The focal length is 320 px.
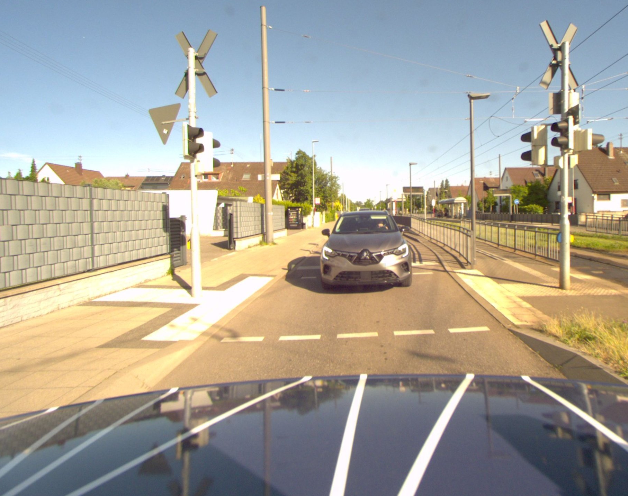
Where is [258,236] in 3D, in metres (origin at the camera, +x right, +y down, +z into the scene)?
(-2.45, -0.59, 15.38)

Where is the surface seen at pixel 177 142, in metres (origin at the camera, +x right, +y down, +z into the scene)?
(-2.20, -1.77, 5.51)

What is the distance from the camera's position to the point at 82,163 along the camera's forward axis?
56.6 metres

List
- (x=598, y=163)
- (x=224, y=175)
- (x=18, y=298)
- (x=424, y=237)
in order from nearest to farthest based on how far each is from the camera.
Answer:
(x=18, y=298) → (x=424, y=237) → (x=598, y=163) → (x=224, y=175)

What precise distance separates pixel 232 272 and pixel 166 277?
164 cm

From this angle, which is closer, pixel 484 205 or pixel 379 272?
pixel 379 272

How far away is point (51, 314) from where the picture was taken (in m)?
5.42

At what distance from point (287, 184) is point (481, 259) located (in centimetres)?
3668

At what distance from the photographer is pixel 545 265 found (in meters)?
8.02

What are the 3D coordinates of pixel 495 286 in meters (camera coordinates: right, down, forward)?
(3.84, 0.82, 6.20)

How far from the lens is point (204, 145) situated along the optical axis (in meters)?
6.01

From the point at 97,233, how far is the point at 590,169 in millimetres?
49555

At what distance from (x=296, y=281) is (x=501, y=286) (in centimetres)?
477

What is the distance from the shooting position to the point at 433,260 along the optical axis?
981cm

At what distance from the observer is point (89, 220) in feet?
19.9

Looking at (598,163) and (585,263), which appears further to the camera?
(598,163)

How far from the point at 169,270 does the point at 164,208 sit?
1.45 metres

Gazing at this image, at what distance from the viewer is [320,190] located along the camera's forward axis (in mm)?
41491

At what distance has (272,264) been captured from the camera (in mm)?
10511

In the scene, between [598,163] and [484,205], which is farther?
[484,205]

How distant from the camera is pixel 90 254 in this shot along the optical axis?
6100 mm

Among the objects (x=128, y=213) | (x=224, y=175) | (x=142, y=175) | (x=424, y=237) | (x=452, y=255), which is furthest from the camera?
(x=142, y=175)

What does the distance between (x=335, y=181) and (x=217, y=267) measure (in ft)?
111
